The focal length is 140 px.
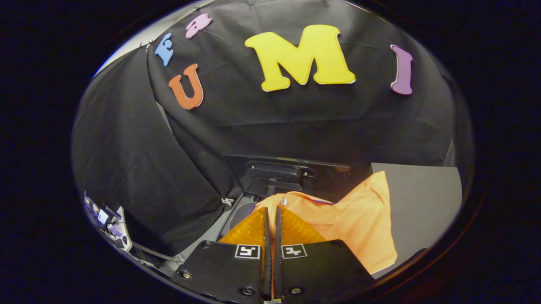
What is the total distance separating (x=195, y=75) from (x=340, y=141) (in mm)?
847

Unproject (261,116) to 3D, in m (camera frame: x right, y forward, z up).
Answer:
(-0.062, 0.623, 0.202)

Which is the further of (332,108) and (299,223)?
(332,108)

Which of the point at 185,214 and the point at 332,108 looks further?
the point at 185,214

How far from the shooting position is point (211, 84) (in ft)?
1.764

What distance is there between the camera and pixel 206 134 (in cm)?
81.2

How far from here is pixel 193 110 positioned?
0.689 metres

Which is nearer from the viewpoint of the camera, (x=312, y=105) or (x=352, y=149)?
(x=312, y=105)

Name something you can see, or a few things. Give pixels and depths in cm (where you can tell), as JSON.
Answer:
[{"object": "dark raised lid", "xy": [281, 173], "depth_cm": 34.1}, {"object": "orange garment", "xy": [355, 219]}]

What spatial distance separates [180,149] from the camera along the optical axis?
2.828 ft

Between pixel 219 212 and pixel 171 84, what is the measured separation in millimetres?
1369

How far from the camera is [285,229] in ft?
0.298

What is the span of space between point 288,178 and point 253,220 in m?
0.248

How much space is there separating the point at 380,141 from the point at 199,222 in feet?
5.596

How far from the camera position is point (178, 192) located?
0.910 meters

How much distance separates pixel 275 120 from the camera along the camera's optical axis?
62.1cm

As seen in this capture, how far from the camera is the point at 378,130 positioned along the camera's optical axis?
1.642 feet

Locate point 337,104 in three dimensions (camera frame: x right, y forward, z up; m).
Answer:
(0.257, 0.479, 0.231)
